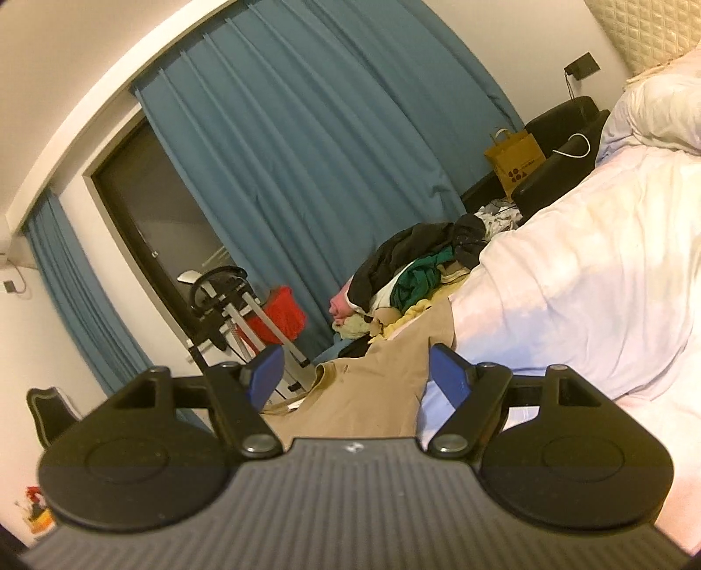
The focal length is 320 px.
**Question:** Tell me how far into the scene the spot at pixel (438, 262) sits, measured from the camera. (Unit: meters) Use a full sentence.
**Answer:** Measured from the camera, the spot at pixel (438, 262) is 1.22 m away.

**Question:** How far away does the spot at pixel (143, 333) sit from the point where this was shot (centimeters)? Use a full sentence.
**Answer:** The depth of the spot at pixel (143, 333) is 166 cm.

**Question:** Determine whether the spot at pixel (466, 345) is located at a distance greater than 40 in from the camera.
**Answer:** no

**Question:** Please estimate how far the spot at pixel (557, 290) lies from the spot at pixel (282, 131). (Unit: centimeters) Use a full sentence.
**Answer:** The distance of the spot at pixel (557, 290) from the spot at pixel (282, 131) is about 152 cm.

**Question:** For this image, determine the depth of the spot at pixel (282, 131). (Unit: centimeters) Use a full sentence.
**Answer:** The spot at pixel (282, 131) appears at a camera distance of 155 cm.

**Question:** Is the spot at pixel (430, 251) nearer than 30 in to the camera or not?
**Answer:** no

